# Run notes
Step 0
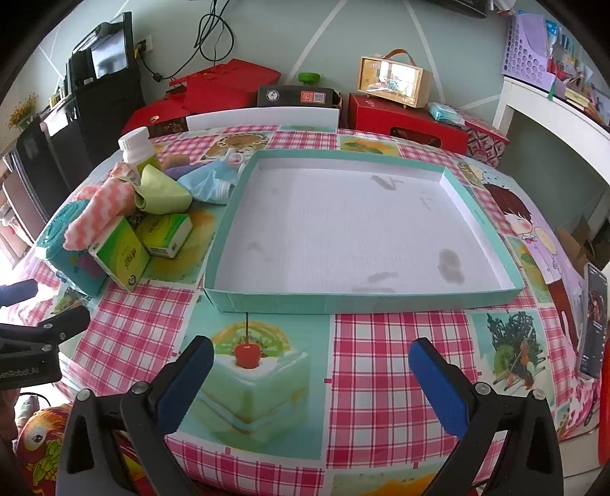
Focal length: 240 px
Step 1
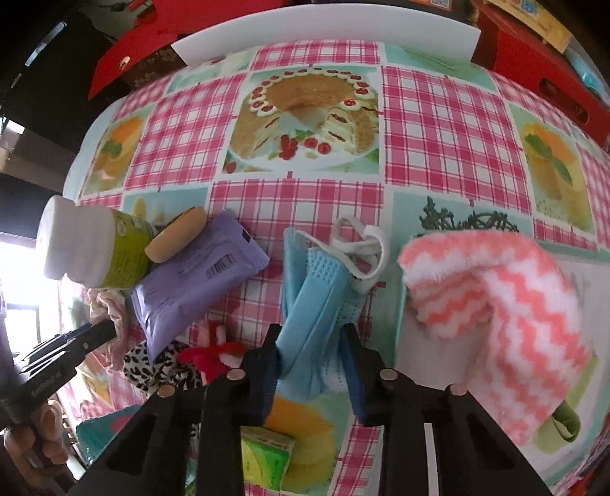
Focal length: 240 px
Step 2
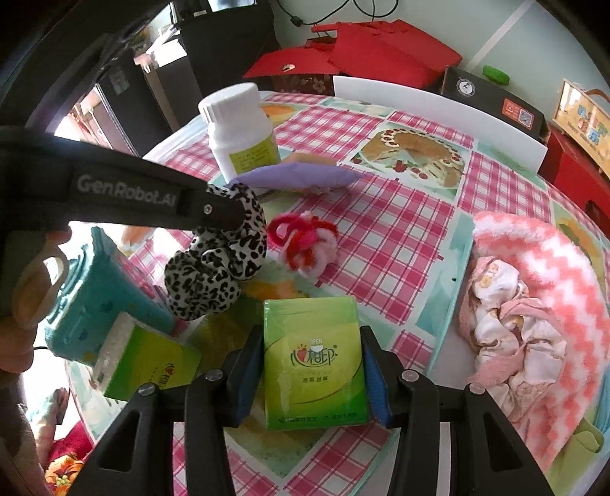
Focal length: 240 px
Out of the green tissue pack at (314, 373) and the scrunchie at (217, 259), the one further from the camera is the scrunchie.
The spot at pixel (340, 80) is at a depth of 34.3cm.
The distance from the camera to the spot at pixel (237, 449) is 10.7cm.
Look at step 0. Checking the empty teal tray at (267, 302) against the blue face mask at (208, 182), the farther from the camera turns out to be the blue face mask.
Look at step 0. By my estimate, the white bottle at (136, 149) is 24.1cm from the camera.
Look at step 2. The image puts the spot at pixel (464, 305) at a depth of 11.2cm.
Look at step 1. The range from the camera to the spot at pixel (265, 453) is 11.1cm.
